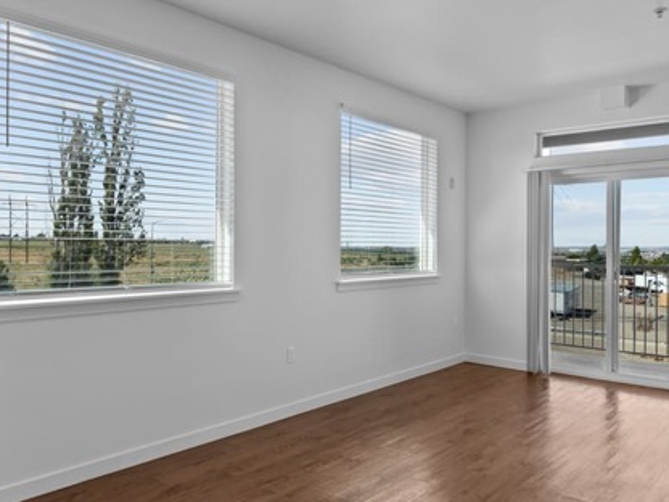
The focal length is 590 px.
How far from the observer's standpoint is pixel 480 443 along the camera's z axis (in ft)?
12.4

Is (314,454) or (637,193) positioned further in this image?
(637,193)

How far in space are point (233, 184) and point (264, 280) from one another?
2.37 ft

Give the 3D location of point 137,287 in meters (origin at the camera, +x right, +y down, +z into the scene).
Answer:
(-1.17, 0.22, 3.60)

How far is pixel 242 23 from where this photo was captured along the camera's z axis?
3.91 meters

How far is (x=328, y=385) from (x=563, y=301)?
2.62 metres

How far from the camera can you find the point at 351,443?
3.83 metres

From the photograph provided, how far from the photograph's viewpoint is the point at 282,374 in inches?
173

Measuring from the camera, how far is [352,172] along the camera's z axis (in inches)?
197

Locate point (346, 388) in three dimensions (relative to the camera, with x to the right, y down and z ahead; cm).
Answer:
(11, 115, 493)

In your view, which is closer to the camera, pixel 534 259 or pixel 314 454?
pixel 314 454

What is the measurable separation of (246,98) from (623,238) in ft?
12.0

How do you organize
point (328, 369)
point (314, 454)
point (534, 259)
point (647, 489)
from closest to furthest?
point (647, 489)
point (314, 454)
point (328, 369)
point (534, 259)

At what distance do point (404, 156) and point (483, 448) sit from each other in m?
2.88

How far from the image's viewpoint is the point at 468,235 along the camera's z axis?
20.9ft

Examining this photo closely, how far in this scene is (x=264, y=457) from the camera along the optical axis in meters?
3.60

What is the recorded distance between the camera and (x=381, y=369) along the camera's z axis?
5.30 m

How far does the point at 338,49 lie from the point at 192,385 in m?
2.59

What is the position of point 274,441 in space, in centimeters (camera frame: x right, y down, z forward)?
(-39, 125, 389)

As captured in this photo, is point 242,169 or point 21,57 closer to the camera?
point 21,57

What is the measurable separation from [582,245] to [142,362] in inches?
165

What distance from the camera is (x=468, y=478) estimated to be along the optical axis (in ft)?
10.6

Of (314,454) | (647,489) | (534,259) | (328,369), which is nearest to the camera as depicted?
(647,489)
